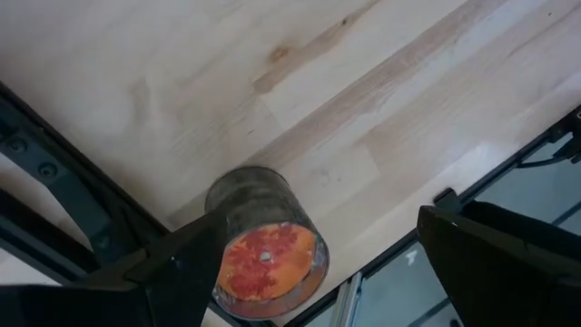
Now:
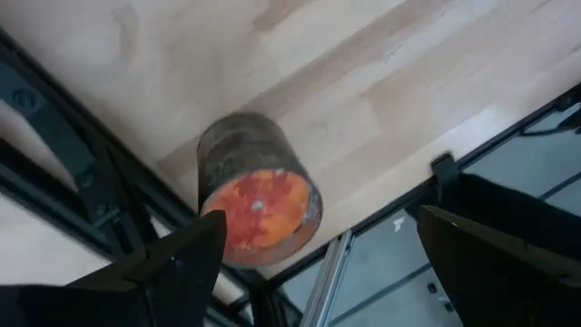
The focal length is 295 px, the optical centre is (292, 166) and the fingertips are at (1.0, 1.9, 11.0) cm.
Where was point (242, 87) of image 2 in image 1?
[246, 143]
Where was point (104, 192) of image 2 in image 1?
[119, 251]
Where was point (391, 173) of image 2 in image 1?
[395, 212]
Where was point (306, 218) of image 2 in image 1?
[313, 265]
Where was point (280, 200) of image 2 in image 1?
[287, 249]
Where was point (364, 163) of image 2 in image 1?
[367, 204]
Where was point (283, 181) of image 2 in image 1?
[288, 231]
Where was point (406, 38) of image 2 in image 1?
[395, 88]
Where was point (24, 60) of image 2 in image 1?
[50, 136]
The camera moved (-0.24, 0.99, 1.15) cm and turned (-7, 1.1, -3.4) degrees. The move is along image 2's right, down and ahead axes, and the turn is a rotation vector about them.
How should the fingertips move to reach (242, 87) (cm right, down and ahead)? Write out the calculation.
Same point in image 1: (246, 143)
Lens distortion: small
With the camera's turn undone = (246, 143) rotated by (7, -1.1, 3.4) degrees = (242, 103)
Disparity in y = 103 - 87 = 16 px
Pixels from centre = 103 - 166 = -63 px
Depth = (focal length × move down - pixels from centre × move ahead) / disparity = (295 × 0.99 - (-63) × 1.15) / 16 = (292.05 - (-72.45)) / 16 = 364.5 / 16 = 22.8 cm
Right of the camera = (x - centre x) × depth / focal length = (242 - 292) × 22.8 / 295 = -3.9 cm
Down from the camera = (y - centre y) × depth / focal length = (87 - 166) × 22.8 / 295 = -6.1 cm
Offset = (right, down, depth) - fingertips = (-3.9, -6.1, 22.8) - (1.0, 1.9, 11.0) = (-4.9, -8.0, 11.8) cm
If I closed now, would that point be between the fingertips? no
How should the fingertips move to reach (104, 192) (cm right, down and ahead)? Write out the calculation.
Same point in image 1: (119, 251)
Lens distortion: small, but the point shifts too little to triangulate reliably
Depth ≈ 17.1 cm
Right of the camera = (x - centre x) × depth / focal length = (104 - 292) × 17.1 / 295 = -10.9 cm
Down from the camera = (y - centre y) × depth / focal length = (192 - 166) × 17.1 / 295 = 1.5 cm
Offset = (right, down, depth) - fingertips = (-10.9, 1.5, 17.1) - (1.0, 1.9, 11.0) = (-11.9, -0.4, 6.1) cm
If I closed now, would that point be between the fingertips? no
